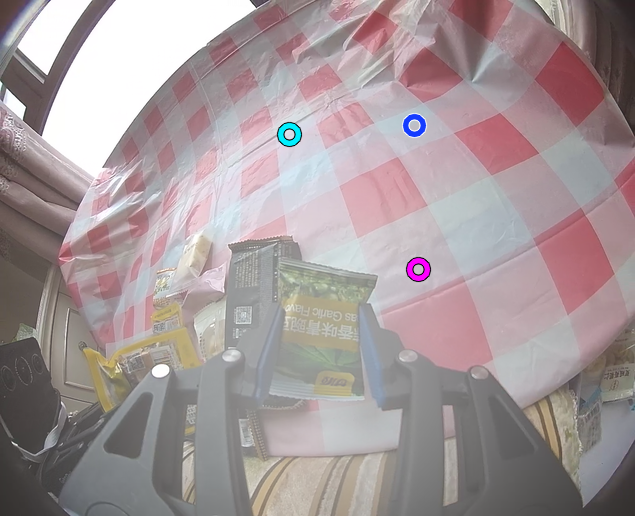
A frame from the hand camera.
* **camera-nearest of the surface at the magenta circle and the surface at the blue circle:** the surface at the magenta circle
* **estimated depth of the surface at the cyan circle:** 10.8 in
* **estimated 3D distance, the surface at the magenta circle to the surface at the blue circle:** 5.3 in
